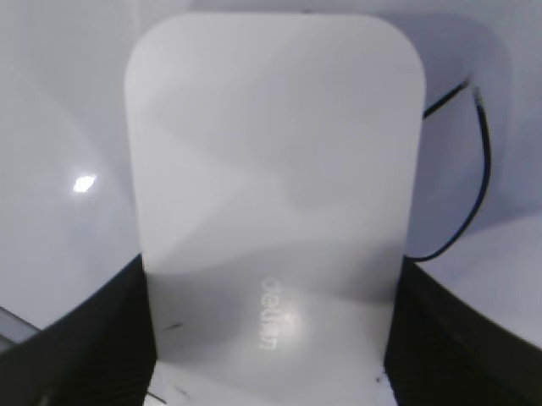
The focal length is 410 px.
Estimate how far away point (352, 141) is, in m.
0.086
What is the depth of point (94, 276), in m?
0.130
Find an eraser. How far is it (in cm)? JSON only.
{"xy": [276, 168], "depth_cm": 8.8}
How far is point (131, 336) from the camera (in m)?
0.091
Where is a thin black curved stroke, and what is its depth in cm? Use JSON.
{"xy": [487, 168], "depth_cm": 11.4}
